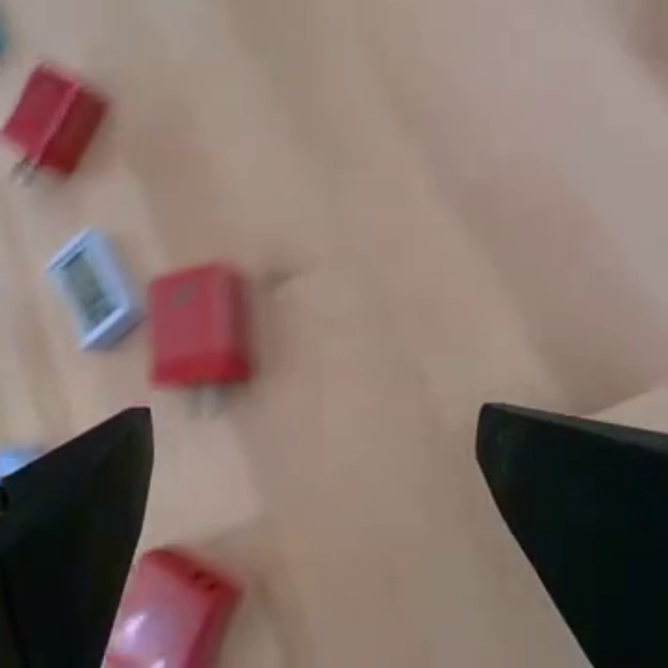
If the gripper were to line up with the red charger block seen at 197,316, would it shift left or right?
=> left
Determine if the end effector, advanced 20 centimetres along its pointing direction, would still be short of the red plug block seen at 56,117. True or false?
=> true
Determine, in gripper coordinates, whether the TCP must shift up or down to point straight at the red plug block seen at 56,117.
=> up
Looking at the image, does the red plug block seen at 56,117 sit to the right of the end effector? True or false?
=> false
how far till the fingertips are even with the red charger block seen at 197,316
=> 0.178 metres
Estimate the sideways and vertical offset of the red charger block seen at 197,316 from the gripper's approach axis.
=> left by 0.043 metres and down by 0.039 metres
